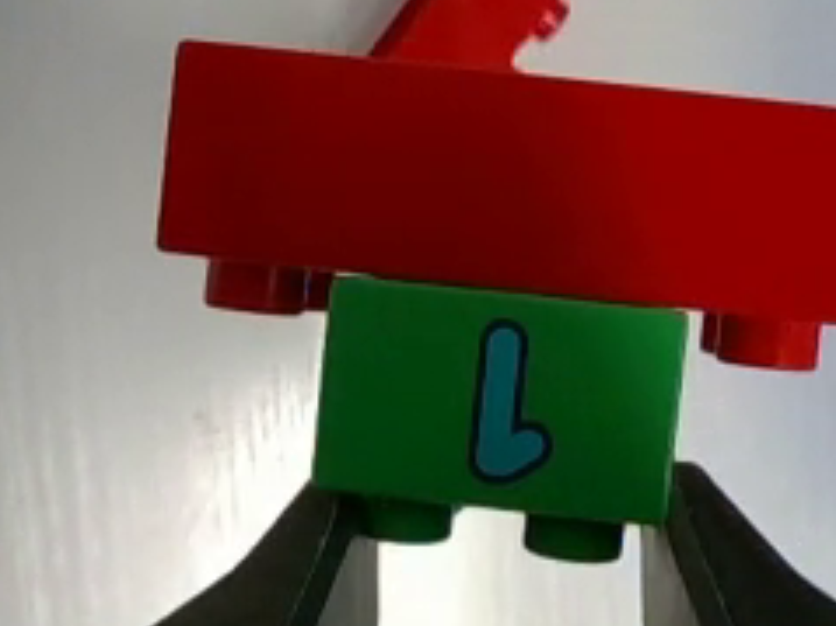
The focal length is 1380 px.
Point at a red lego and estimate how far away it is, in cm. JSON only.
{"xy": [736, 211], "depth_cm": 12.0}
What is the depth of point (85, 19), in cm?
26.4
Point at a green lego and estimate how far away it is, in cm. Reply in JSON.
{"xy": [463, 396], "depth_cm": 12.0}
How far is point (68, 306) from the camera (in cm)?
26.9
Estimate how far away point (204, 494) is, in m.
0.282
